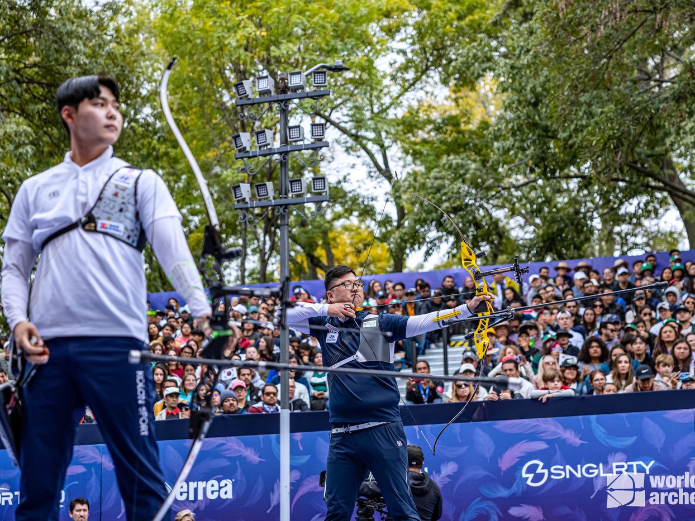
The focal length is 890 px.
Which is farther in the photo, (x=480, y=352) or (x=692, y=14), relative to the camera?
(x=692, y=14)

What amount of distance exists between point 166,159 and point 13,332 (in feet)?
64.8

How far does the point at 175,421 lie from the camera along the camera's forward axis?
839cm

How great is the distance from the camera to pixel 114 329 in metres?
2.96

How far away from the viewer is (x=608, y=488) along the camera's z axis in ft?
25.5

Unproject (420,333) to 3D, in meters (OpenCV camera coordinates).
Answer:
(0.45, 0.45, 5.50)

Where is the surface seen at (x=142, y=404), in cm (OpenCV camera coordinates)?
(-68, 48, 297)

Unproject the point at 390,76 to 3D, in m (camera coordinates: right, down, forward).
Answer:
(1.19, -5.11, 24.89)

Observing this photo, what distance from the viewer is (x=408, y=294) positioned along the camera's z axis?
1428cm

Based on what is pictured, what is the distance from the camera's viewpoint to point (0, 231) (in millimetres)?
22539

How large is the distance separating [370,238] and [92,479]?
19.9m

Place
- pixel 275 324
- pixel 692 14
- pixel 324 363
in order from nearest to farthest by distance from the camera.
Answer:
pixel 275 324 → pixel 324 363 → pixel 692 14

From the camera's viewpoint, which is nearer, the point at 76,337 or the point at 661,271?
the point at 76,337

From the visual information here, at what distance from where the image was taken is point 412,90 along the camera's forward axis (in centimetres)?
2553

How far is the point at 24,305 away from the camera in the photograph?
3.04m

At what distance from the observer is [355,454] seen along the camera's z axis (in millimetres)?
5376

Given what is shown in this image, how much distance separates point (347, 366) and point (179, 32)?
1873cm

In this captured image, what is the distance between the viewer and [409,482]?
5820 millimetres

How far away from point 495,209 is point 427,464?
13.8 m

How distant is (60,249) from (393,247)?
1669cm

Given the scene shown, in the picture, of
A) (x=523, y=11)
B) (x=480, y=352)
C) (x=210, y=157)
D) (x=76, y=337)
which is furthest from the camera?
(x=210, y=157)

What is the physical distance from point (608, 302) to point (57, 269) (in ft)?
33.5

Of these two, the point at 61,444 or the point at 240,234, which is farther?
the point at 240,234
